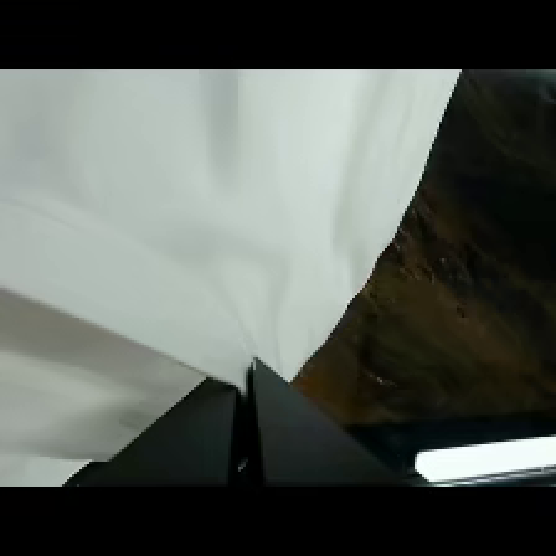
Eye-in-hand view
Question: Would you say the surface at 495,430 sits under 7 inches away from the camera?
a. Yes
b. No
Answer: b

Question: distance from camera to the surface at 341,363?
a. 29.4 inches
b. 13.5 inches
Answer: b

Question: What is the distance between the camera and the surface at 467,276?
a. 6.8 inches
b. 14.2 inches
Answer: b

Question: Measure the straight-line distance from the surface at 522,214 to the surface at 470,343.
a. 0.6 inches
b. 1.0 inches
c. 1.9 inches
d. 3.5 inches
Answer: d

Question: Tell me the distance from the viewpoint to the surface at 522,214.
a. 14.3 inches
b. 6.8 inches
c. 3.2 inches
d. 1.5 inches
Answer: a

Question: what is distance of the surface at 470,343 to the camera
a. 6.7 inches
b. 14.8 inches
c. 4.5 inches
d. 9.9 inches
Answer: b

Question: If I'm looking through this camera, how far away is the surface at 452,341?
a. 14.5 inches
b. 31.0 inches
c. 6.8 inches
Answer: a

